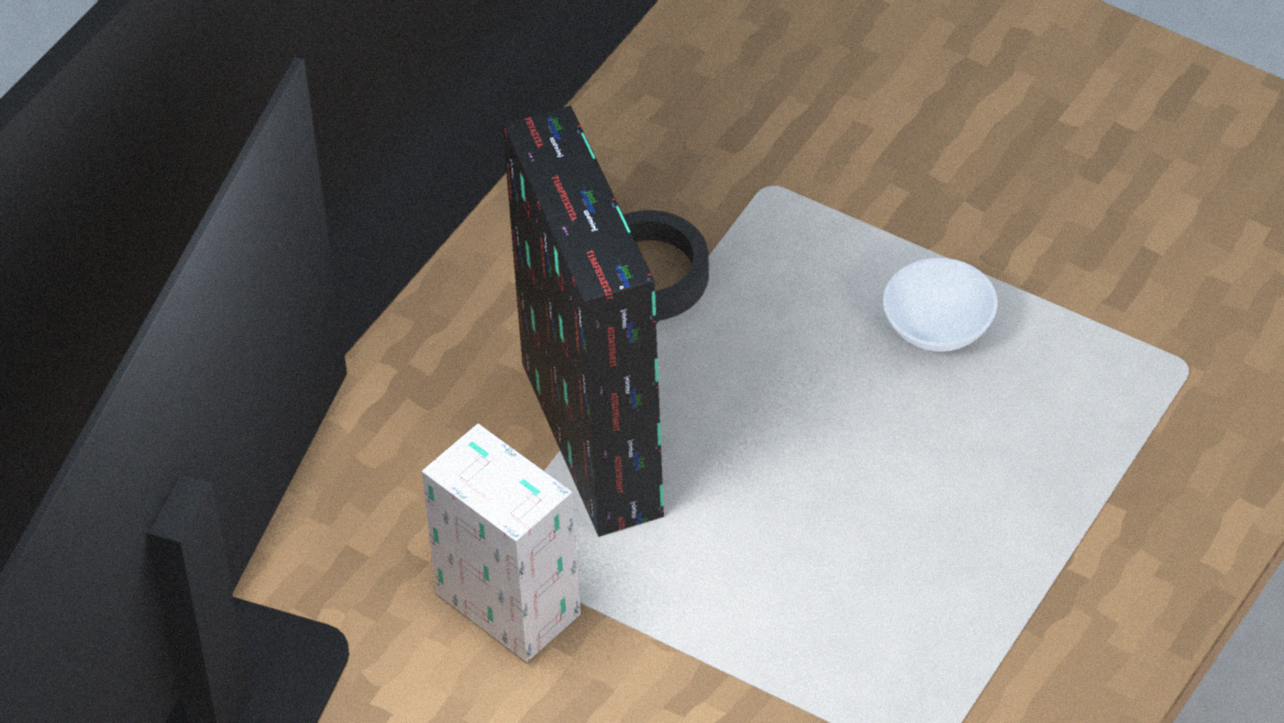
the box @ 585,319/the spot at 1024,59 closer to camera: The box @ 585,319
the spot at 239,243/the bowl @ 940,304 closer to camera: The spot at 239,243
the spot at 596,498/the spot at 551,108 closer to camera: The spot at 596,498
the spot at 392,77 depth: 10.9 feet
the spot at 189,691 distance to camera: 9.8 feet
